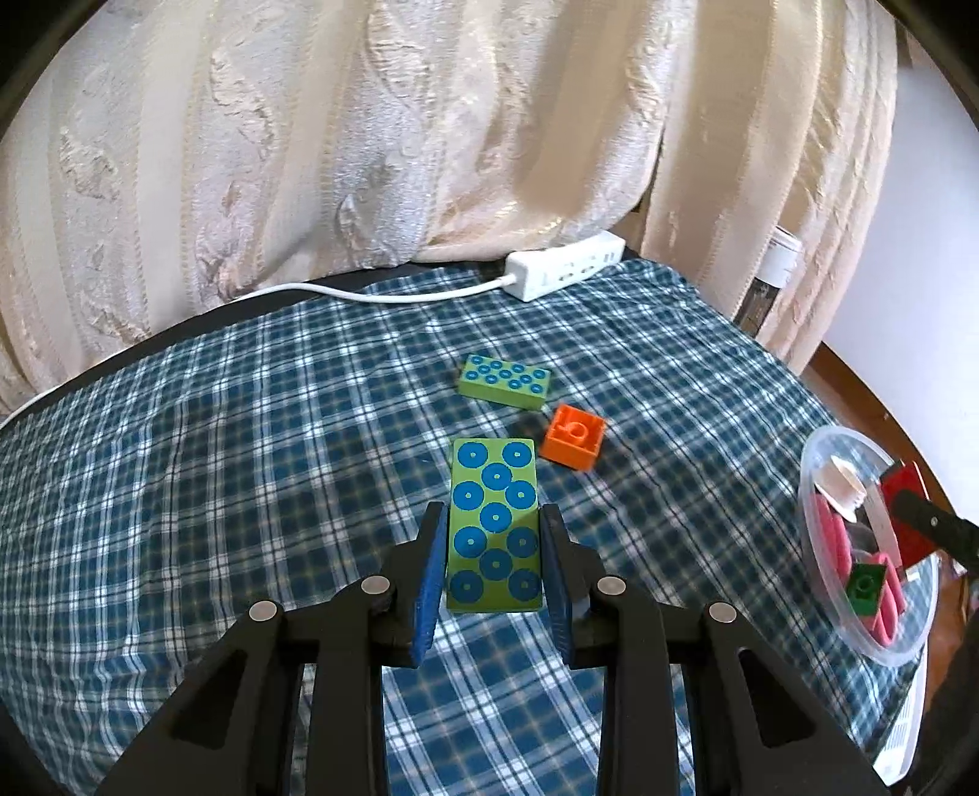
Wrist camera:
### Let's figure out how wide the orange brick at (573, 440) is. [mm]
My estimate is 33mm.

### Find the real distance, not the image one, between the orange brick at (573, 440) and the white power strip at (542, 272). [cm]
approx 20cm

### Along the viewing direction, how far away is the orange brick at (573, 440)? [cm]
Its depth is about 22cm.

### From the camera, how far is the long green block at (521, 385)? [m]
It's roughly 0.26m from the lens.

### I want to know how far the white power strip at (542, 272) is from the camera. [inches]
The camera is 14in from the white power strip at (542, 272).

